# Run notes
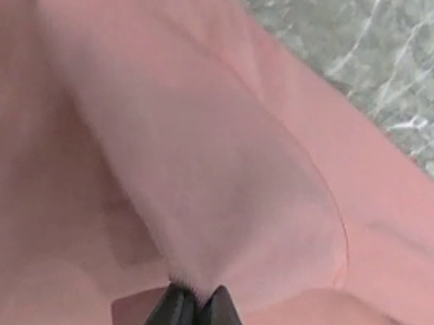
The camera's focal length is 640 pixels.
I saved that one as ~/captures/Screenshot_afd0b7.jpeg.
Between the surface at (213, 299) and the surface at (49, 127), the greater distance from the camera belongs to the surface at (49, 127).
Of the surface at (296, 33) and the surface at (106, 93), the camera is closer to the surface at (106, 93).
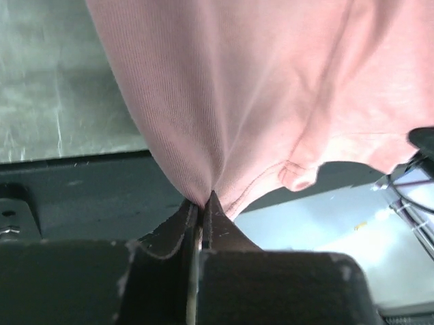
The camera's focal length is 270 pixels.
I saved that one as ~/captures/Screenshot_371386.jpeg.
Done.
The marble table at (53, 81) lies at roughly 11.1 cm from the camera.
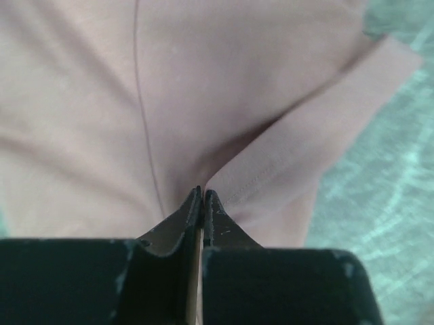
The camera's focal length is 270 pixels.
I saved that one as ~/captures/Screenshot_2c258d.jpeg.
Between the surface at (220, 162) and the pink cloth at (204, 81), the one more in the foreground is the pink cloth at (204, 81).
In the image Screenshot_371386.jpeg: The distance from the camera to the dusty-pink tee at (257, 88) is 15.2 cm.
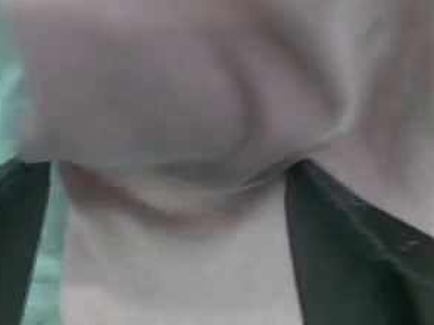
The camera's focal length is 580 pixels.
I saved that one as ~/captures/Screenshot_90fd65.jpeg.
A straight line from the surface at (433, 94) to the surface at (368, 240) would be 6.1 cm long.
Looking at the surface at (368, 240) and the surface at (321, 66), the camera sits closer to the surface at (368, 240).
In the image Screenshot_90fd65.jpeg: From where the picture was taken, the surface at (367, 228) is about 9.8 cm away.
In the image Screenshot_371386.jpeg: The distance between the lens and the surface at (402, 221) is 81.8 cm.
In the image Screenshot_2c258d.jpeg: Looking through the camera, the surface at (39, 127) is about 13.9 cm away.
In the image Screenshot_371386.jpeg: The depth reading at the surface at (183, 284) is 6.0 cm.
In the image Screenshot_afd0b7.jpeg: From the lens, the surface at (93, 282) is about 32.0 cm away.
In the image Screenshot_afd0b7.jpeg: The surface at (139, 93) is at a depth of 28.0 cm.
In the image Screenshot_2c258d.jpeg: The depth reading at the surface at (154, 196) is 17.0 cm.
